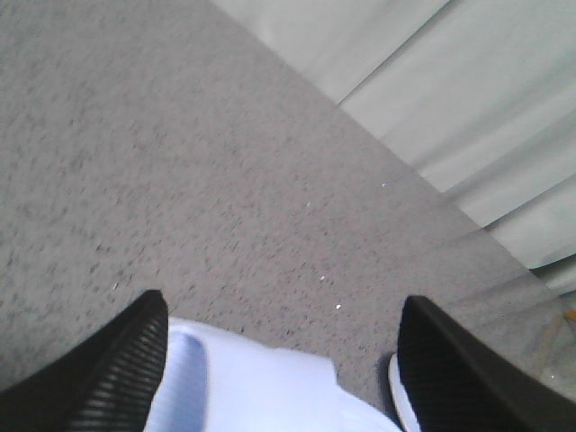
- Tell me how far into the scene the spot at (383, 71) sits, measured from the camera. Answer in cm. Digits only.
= 58.4
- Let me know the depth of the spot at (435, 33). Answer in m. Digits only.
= 0.543
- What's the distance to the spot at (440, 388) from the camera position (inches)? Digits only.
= 3.6
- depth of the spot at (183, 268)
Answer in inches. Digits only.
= 11.3
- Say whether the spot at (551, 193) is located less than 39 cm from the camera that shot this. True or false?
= False
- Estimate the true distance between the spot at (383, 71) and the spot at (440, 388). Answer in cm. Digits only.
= 54.2
